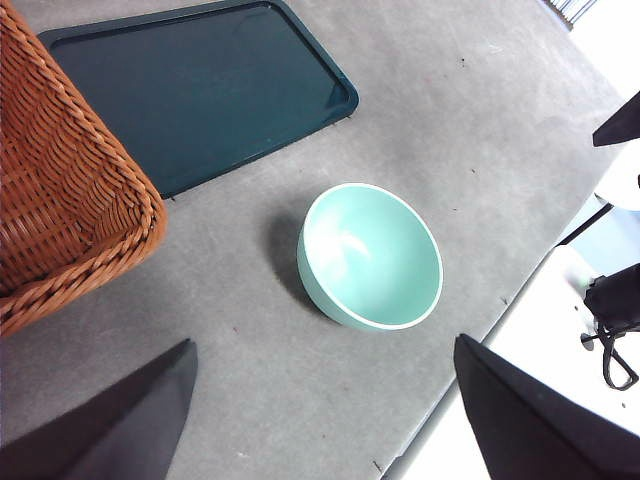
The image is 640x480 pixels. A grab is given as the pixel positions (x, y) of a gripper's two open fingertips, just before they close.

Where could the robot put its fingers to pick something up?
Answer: [[297, 197], [326, 229]]

